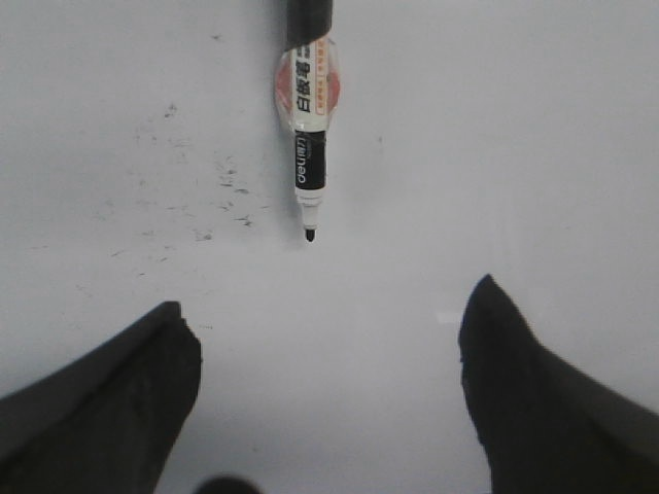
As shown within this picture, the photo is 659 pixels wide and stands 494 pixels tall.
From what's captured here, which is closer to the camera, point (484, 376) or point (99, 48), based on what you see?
point (484, 376)

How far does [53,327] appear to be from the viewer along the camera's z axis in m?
0.284

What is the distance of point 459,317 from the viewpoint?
0.985 ft

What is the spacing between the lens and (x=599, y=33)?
236 mm

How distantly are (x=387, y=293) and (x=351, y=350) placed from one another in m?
0.045

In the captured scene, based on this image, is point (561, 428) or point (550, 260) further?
point (550, 260)

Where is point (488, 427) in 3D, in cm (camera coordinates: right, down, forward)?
(3.2, 4.1, 10.1)

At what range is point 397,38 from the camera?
0.761ft

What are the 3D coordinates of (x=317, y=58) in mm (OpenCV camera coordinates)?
(-5, -69, 210)

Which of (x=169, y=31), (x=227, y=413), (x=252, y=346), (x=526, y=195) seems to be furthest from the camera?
(x=227, y=413)

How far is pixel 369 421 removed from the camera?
13.07 inches

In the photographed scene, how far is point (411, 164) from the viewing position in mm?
257

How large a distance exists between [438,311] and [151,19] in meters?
0.213

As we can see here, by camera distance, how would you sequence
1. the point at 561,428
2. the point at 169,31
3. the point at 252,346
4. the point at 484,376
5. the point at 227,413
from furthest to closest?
the point at 227,413 → the point at 252,346 → the point at 169,31 → the point at 484,376 → the point at 561,428

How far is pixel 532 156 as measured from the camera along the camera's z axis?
0.260 m

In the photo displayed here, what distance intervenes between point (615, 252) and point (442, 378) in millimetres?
126

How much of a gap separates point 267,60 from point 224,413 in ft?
0.711

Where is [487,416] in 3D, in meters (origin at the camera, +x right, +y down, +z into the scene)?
(0.032, 0.039, 0.102)

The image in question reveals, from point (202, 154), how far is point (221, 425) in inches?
7.09

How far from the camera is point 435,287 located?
29.0 centimetres

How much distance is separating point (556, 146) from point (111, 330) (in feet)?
0.854

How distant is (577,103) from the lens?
250 mm

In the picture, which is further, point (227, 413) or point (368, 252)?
point (227, 413)
